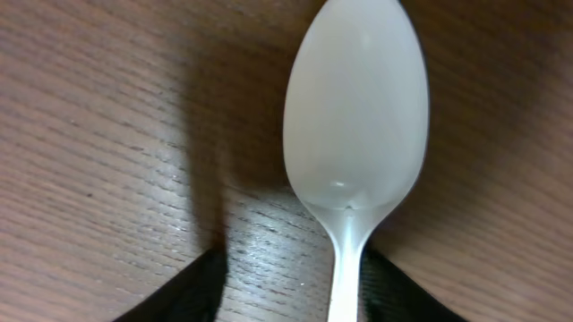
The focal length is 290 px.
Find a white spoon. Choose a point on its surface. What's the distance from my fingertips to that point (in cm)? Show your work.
Where the fingertips would meet: at (286, 264), depth ≈ 9.5 cm
White spoon: at (356, 107), depth ≈ 7.0 cm
Forward = object depth - fingertip depth = 7.0 - 9.5 = -2.5 cm
Right of the fingertips ≈ 1.7 cm
Down from the fingertips ≈ -4.7 cm
Total distance = √(forward² + right² + down²) = √((-2.5)² + 1.7² + (-4.7)²) = 5.6 cm
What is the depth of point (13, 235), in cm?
9.1
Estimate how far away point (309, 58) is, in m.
0.07
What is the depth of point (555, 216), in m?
0.09
